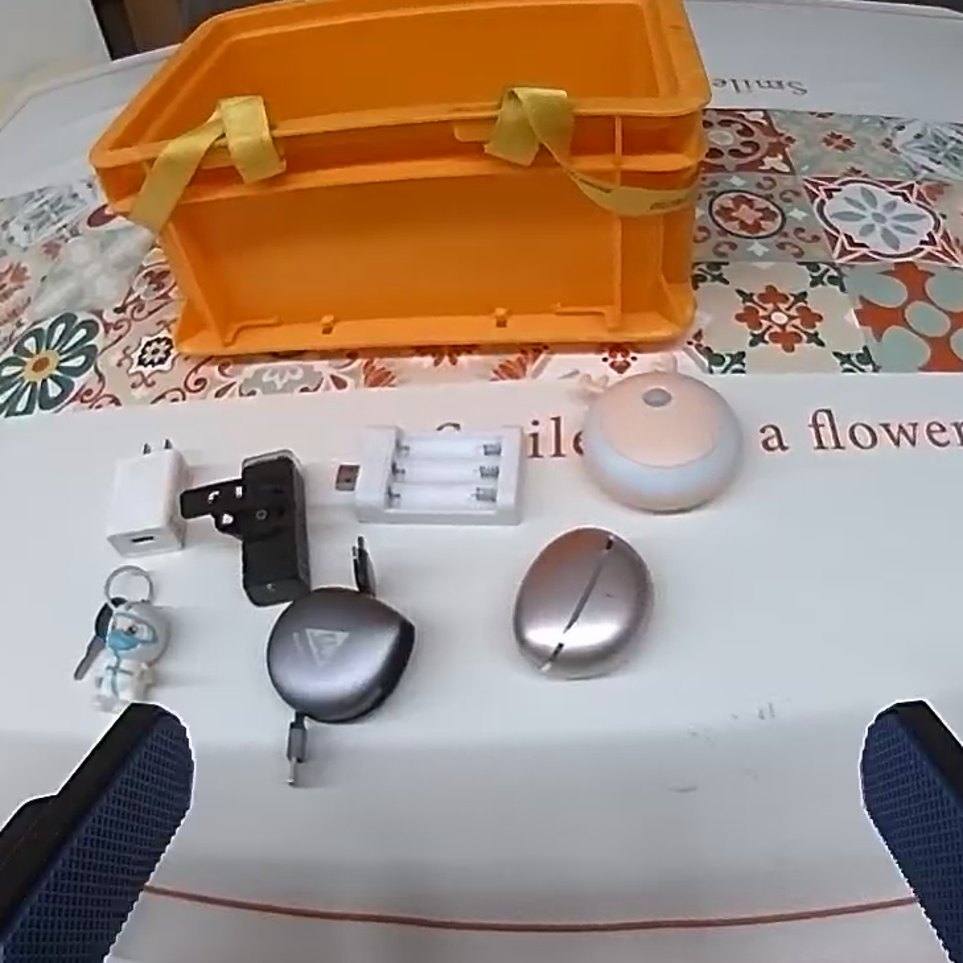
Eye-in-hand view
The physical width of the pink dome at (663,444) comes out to 0.068 m.
